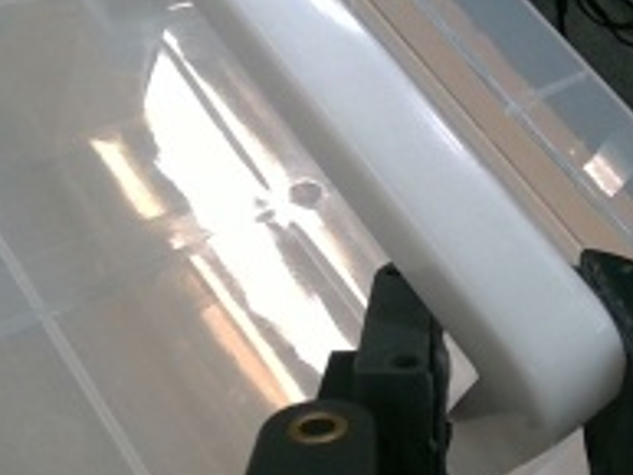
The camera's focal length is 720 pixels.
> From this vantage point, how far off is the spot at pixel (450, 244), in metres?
0.089 metres
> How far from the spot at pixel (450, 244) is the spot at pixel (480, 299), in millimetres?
8 millimetres
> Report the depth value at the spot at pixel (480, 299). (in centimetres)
8.5 centimetres
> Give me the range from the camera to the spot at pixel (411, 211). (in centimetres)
9.1 centimetres
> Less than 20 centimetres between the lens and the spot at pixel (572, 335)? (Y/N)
Y
